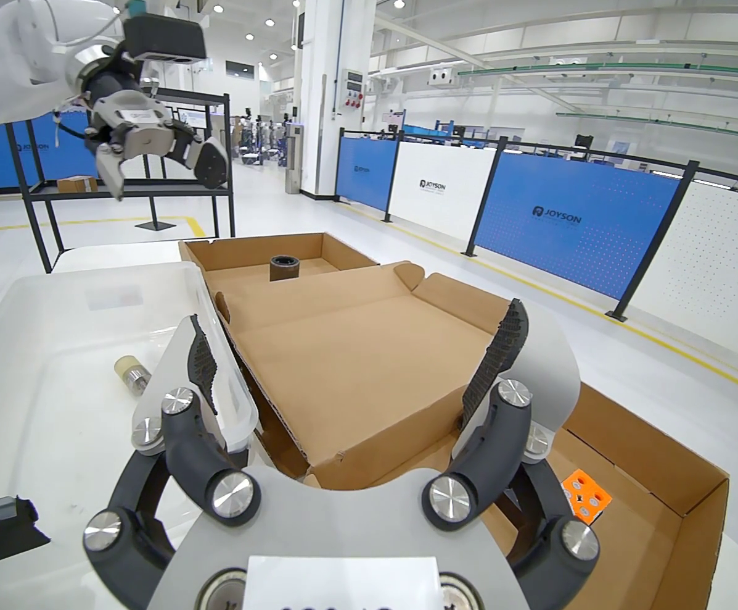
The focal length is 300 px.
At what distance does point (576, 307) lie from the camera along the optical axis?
244.9 cm

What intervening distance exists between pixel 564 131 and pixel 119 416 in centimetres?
509.7

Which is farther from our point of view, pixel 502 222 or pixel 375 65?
pixel 375 65

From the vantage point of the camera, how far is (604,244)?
7.795 ft

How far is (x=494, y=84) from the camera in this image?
4230 millimetres

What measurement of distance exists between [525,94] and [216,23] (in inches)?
208.60

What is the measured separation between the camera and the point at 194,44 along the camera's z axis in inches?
10.16

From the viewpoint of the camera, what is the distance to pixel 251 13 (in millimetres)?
4751

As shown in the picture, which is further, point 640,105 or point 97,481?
point 640,105

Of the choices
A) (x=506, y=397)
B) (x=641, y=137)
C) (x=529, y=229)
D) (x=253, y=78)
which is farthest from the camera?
(x=253, y=78)

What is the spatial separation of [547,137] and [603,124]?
0.672 meters

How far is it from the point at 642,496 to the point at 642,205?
8.891ft

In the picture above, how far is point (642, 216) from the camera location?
215.4 cm

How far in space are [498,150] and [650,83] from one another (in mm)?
2527

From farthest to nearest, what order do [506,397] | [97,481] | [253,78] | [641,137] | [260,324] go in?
1. [253,78]
2. [641,137]
3. [260,324]
4. [97,481]
5. [506,397]

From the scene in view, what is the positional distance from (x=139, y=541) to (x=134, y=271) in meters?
0.396

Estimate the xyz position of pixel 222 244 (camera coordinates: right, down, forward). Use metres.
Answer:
(-0.300, -0.119, 0.581)

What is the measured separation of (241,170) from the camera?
5159mm

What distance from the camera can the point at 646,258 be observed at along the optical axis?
220.2 cm

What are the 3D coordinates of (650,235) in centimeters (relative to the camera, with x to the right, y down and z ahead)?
(208.9, -50.8, 214.5)

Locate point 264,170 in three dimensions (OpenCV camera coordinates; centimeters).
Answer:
(-197.5, -246.0, 528.9)

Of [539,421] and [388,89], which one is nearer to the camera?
[539,421]

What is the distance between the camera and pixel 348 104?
4.309 meters
